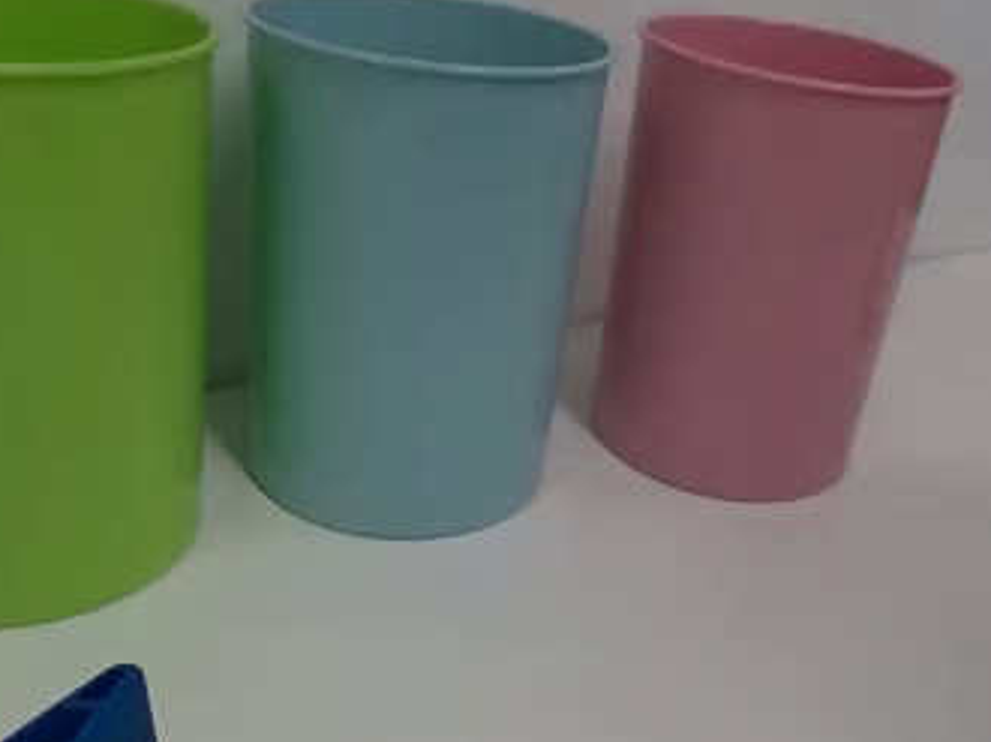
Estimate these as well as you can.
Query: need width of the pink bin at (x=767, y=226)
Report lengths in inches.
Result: My estimate is 5.3 in.
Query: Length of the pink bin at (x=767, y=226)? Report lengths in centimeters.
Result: 25.6 cm.
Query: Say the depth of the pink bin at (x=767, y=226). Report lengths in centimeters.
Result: About 53.2 cm from the camera.
